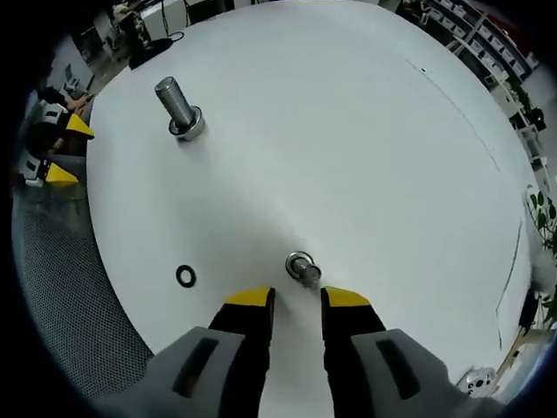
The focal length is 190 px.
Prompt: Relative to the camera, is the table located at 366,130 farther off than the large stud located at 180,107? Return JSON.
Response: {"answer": true}

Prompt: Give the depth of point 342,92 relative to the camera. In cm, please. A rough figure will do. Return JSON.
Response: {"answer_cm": 18}

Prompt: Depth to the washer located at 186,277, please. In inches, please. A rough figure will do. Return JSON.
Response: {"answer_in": 5}

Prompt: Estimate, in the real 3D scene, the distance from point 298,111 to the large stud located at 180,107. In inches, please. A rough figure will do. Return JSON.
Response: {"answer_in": 4}

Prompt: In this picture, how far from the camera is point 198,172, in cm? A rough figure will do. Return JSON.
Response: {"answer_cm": 16}

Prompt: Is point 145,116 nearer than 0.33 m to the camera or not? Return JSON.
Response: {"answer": true}

